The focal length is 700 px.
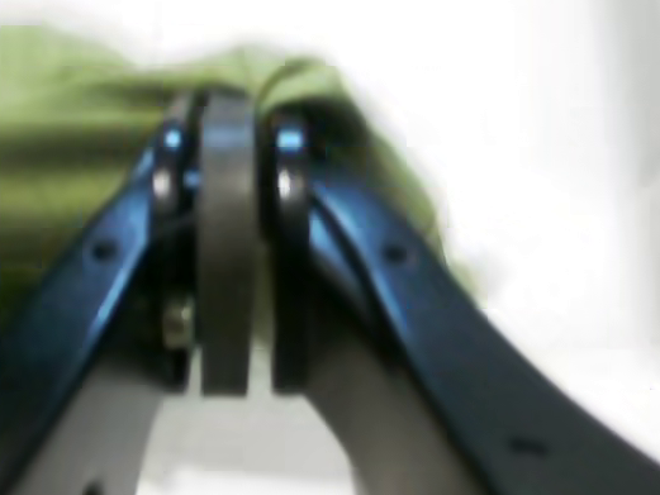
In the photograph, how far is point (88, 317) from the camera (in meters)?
0.072

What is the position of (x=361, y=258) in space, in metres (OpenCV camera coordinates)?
(0.003, 0.001, 0.084)

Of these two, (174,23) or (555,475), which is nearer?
(555,475)

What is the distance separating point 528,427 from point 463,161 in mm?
402

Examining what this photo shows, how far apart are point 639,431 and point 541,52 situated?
243 millimetres

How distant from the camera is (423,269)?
8.4 centimetres

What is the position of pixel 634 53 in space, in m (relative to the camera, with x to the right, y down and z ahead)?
(0.195, -0.127, 0.469)

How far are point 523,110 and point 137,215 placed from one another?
413mm

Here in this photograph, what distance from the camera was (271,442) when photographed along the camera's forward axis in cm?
40.6

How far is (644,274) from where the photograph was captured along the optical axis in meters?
0.429

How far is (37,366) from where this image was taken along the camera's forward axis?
0.066 m

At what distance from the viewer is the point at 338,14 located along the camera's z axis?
48.9 cm

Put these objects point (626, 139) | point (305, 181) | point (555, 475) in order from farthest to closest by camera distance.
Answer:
point (626, 139) > point (305, 181) > point (555, 475)

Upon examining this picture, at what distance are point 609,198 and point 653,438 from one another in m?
0.139

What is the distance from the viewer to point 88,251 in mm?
83

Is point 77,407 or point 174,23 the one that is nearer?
point 77,407

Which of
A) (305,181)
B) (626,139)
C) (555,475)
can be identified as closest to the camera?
(555,475)

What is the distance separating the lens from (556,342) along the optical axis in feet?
1.370

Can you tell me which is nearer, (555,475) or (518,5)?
(555,475)

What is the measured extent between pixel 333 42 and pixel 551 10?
0.492 ft

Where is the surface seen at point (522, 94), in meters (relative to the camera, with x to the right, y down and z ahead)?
(0.124, -0.102, 0.470)

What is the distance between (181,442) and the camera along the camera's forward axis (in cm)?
40.8

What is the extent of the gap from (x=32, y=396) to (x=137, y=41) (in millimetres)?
466
